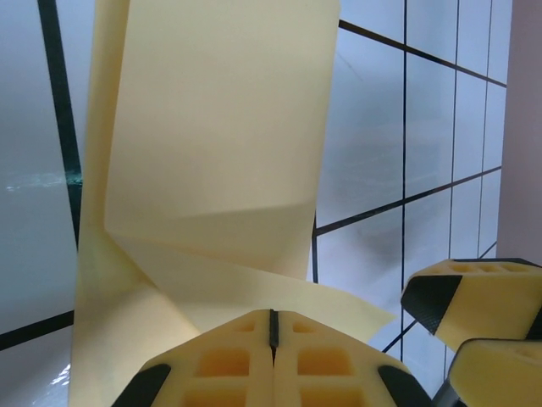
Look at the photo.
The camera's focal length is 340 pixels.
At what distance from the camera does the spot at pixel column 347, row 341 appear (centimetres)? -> 7.3
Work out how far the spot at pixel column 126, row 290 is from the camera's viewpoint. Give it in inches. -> 3.9
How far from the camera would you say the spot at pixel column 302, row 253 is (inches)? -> 6.2
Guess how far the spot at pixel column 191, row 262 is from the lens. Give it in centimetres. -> 11.5
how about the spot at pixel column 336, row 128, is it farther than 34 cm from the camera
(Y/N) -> N
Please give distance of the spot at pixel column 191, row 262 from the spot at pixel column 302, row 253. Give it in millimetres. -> 60
